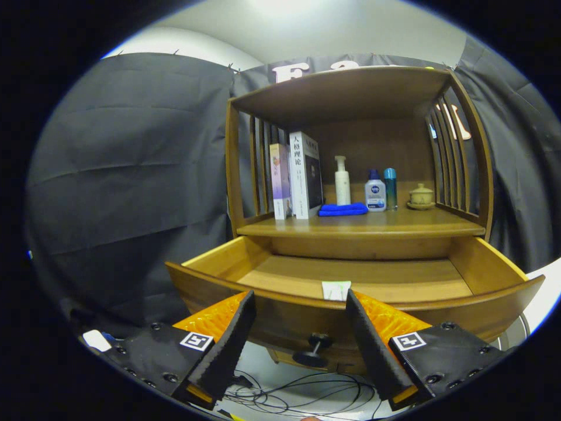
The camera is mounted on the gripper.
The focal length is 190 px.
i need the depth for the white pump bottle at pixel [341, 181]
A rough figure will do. 22 in
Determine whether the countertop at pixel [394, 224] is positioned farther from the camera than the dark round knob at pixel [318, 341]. Yes
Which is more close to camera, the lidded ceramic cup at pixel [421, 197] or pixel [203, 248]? The lidded ceramic cup at pixel [421, 197]
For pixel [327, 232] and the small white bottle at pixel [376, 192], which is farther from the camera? The small white bottle at pixel [376, 192]
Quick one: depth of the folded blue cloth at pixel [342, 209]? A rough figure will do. 20 in
